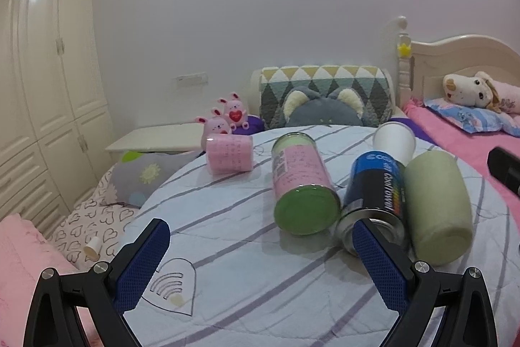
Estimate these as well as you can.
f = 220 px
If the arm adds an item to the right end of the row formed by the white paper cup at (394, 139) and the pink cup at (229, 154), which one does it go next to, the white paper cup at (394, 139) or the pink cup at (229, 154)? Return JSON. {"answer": "the white paper cup"}
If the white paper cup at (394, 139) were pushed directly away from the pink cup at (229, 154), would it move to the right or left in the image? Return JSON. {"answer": "right"}
